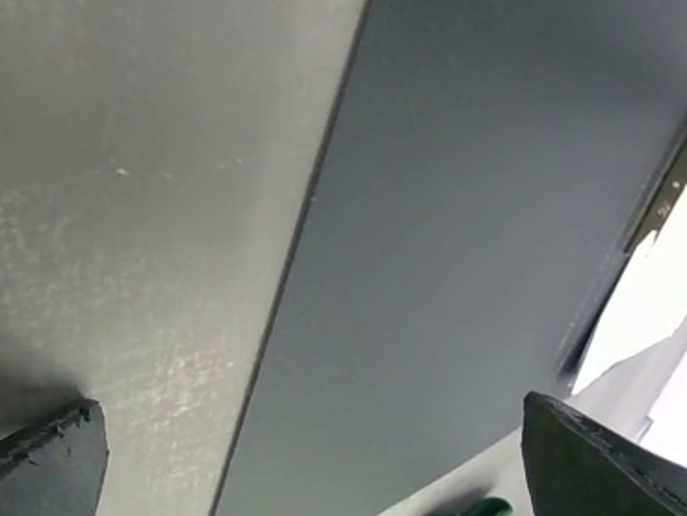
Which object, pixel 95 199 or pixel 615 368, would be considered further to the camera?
pixel 615 368

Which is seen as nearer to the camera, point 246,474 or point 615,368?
point 246,474

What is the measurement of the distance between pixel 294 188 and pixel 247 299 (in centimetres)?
2.8

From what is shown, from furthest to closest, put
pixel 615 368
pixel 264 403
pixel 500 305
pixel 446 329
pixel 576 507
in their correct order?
pixel 615 368 → pixel 500 305 → pixel 446 329 → pixel 264 403 → pixel 576 507

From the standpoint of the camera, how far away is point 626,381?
614 millimetres

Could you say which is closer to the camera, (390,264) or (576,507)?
(576,507)

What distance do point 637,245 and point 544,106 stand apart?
18.3 cm

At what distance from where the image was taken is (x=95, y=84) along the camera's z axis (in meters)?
0.112

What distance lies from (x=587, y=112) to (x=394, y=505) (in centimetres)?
18.6

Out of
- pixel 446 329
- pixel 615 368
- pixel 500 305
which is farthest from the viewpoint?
pixel 615 368

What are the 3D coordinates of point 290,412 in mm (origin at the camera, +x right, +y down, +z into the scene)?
(-16, 45, 208)

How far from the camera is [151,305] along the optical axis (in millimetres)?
144

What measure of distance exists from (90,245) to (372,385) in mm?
134

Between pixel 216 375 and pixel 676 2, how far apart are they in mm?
212

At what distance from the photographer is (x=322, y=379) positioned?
0.212 m

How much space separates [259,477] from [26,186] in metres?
0.131

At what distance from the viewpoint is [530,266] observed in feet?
0.964

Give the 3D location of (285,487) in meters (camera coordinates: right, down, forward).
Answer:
(-0.019, 0.074, 0.230)

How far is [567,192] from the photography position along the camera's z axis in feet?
0.923

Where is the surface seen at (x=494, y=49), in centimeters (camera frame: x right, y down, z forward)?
(3.9, -5.3, 19.3)

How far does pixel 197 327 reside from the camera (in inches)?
6.23

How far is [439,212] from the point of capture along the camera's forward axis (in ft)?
0.705

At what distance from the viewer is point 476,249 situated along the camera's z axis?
0.810ft
